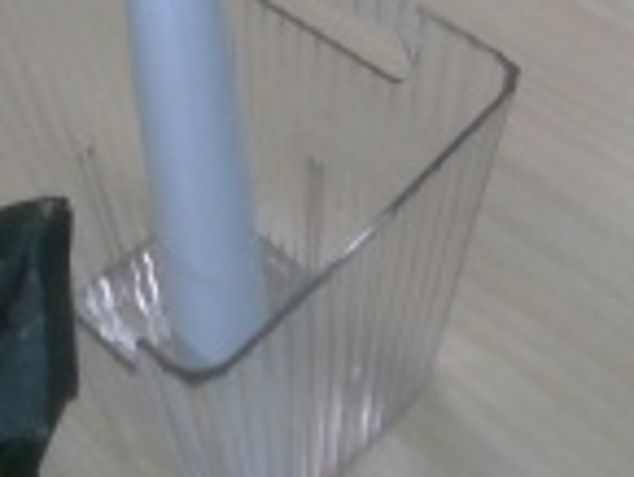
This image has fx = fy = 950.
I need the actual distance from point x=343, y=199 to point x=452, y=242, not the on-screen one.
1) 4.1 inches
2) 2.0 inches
2)
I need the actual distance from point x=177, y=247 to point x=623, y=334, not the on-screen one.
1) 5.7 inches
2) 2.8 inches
1)
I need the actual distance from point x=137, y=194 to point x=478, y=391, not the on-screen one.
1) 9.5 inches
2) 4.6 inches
2)
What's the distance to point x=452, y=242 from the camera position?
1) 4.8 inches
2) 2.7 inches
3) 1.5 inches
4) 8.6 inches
4)
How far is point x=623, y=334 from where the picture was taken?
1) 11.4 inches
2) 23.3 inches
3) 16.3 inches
1)
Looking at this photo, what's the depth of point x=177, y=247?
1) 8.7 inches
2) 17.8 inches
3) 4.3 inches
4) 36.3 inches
1)
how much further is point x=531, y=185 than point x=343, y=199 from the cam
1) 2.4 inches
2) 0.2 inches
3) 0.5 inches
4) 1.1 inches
1)
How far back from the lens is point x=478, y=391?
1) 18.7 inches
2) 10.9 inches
2)
